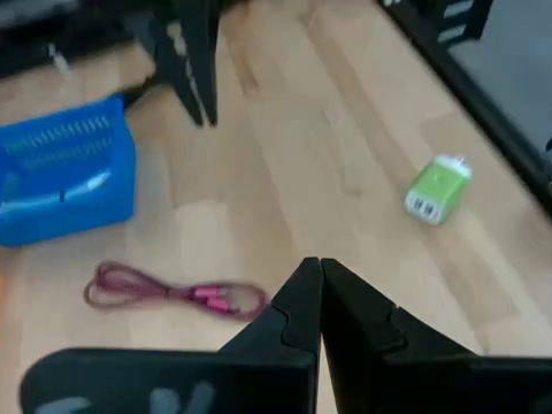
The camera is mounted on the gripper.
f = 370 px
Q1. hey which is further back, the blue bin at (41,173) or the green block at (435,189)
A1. The blue bin.

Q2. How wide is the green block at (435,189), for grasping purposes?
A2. 3.9 cm.

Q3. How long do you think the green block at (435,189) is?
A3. 5.5 cm.

